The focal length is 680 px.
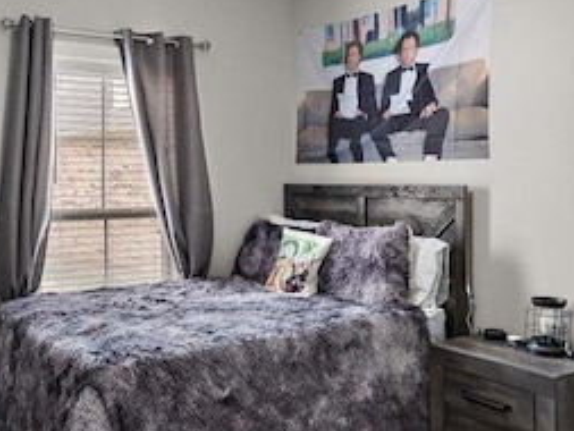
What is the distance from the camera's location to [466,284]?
3.56 meters

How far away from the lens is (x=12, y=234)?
351 centimetres

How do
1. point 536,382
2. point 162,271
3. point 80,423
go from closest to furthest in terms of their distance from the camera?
point 80,423 < point 536,382 < point 162,271

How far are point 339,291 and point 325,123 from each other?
48.3 inches

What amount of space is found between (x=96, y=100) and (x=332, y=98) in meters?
1.47

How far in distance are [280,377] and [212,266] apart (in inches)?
65.8

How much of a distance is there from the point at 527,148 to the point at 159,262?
2210 millimetres

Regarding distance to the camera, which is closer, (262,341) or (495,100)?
(262,341)

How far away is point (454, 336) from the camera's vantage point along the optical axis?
359 cm

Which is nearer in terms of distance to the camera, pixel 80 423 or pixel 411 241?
pixel 80 423

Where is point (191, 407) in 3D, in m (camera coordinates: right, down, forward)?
(-0.37, 0.71, 2.57)

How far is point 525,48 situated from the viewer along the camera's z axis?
3276 millimetres

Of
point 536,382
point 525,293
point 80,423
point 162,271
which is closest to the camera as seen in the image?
point 80,423

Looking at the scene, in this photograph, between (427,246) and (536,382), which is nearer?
(536,382)

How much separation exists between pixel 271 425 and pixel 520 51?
2058 mm

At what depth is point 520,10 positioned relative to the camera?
3.28 meters

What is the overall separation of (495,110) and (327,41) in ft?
4.37

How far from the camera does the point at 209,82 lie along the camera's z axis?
169 inches

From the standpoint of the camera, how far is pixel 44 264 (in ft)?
12.3

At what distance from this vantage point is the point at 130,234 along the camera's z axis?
409cm

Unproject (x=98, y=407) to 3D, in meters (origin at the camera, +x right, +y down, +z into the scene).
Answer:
(-0.66, 0.66, 2.35)

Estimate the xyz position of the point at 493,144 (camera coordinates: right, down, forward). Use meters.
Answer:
(1.00, -0.36, 3.43)

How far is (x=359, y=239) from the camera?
3.67m
